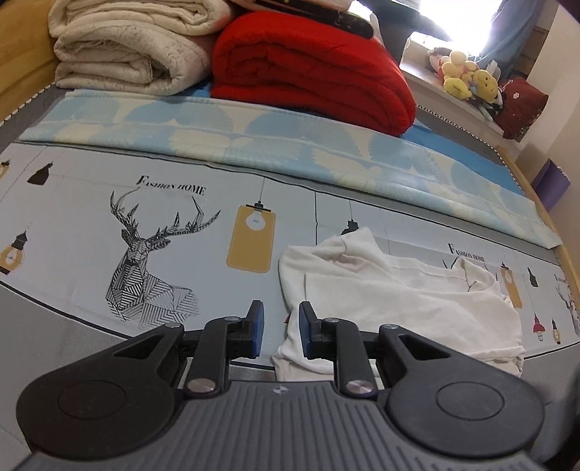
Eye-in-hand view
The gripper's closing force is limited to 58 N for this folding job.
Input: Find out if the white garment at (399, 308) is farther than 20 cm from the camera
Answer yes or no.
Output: Yes.
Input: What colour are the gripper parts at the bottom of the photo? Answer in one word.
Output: Black
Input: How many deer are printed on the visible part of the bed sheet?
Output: One deer
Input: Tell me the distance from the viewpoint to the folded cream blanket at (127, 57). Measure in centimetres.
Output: 50 cm.
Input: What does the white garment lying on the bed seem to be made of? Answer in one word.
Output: Fabric
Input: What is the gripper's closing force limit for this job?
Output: 58 N
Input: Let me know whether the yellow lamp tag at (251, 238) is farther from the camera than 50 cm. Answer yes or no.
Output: No.
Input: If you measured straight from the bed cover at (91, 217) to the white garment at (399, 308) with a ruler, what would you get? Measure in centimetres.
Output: 48 cm.
